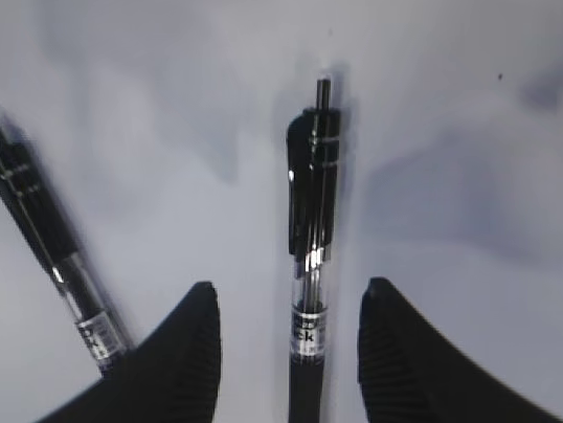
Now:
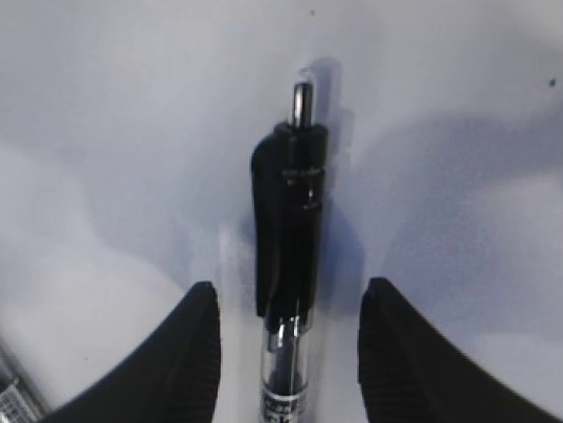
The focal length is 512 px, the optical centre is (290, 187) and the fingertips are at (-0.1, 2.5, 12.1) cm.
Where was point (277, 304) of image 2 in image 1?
[304, 239]
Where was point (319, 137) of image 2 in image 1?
[335, 115]
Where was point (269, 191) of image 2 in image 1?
[298, 156]
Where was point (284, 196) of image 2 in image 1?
[309, 158]
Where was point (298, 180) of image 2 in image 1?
[320, 145]
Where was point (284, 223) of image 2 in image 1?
[309, 177]
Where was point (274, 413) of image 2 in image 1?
[301, 329]
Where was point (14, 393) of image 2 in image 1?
[105, 317]
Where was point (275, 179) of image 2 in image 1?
[303, 146]
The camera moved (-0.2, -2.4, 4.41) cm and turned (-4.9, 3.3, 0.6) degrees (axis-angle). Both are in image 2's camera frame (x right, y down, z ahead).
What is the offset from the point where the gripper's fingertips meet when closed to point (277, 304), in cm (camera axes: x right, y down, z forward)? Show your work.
In image 1: (304, 239)
Lens distortion: small
Without the rotation = (304, 239) rotated by (4.9, -3.3, -0.6) degrees = (275, 195)
Shift in y = 195 - 304 = -109 px
Pixels from centre = 195 - 187 = 8 px
Depth = (focal length * move down - pixels from centre * move ahead) / shift = (512 * (-2.4) - 8 * 4.41) / (-109) = (-1228.8 - 35.28) / (-109) = -1264.08 / (-109) = 11.6 cm
Right of the camera = (x - centre x) * depth / focal length = (277 - 290) * 11.6 / 512 = -0.3 cm
Down from the camera = (y - centre y) * depth / focal length = (304 - 187) * 11.6 / 512 = 2.7 cm
Offset = (right, down, depth) - fingertips = (-0.3, 2.7, 11.6) - (-0.1, 2.5, 12.1) = (-0.2, 0.2, -0.5) cm
Between the fingers? yes
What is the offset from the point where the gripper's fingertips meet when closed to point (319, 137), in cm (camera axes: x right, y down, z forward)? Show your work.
In image 1: (335, 115)
Lens distortion: small
Without the rotation = (335, 115) rotated by (4.9, -3.3, -0.6) degrees = (305, 70)
Shift in y = 70 - 137 = -67 px
Pixels from centre = 70 - 187 = -117 px
Depth = (focal length * move down - pixels from centre * move ahead) / shift = (512 * (-2.4) - (-117) * 4.41) / (-67) = (-1228.8 - (-515.97)) / (-67) = -712.83 / (-67) = 10.6 cm
Right of the camera = (x - centre x) * depth / focal length = (319 - 290) * 10.6 / 512 = 0.6 cm
Down from the camera = (y - centre y) * depth / focal length = (137 - 187) * 10.6 / 512 = -1.0 cm
Offset = (right, down, depth) - fingertips = (0.6, -1.0, 10.6) - (-0.1, 2.5, 12.1) = (0.7, -3.5, -1.5) cm
Between the fingers? no
